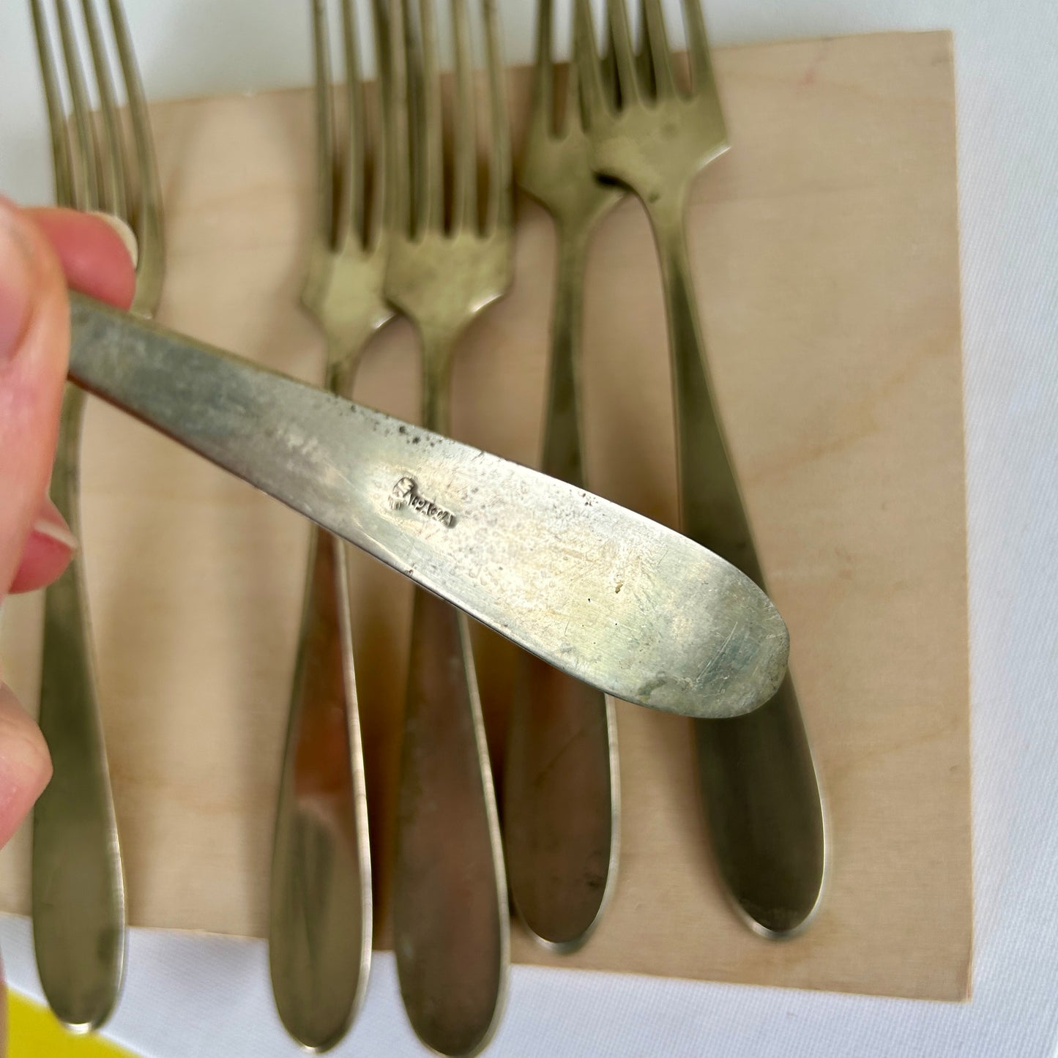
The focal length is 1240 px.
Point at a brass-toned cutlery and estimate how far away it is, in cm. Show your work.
Location: (456, 522)
Edges: (70, 321), (779, 680)
Apparent size = sqrt((779 - 70)^2 + (680 - 321)^2) = 795 px
Physical size ≈ 10.9 cm
Depth = focal length * physical size / apparent size = 1240 * 10.9 / 795 = 17.0 cm
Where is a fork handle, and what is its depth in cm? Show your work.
Location: (774, 734)
Edges: (662, 206), (784, 930)
Apparent size = sqrt((784 - 662)^2 + (930 - 206)^2) = 734 px
Physical size ≈ 12.5 cm
Depth = focal length * physical size / apparent size = 1240 * 12.5 / 734 = 21.1 cm
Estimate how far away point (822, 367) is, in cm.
23.5
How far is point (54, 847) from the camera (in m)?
0.239
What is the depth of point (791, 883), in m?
0.207
